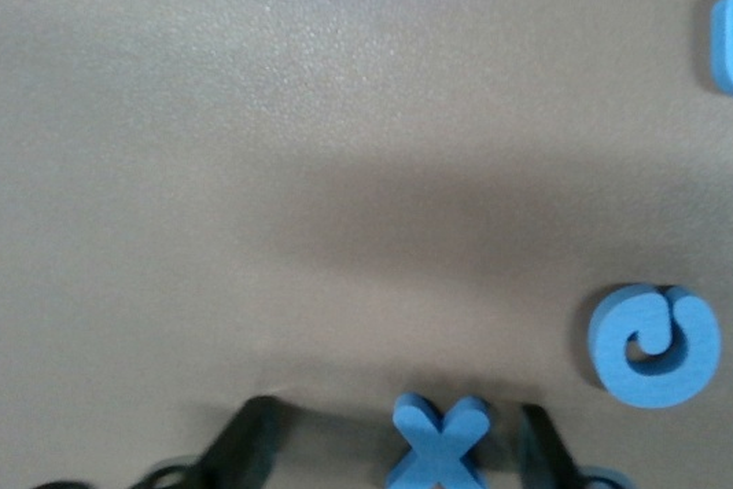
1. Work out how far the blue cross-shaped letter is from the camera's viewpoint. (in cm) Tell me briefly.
The blue cross-shaped letter sits about 14.4 cm away.
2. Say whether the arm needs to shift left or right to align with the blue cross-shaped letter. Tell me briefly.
Right!
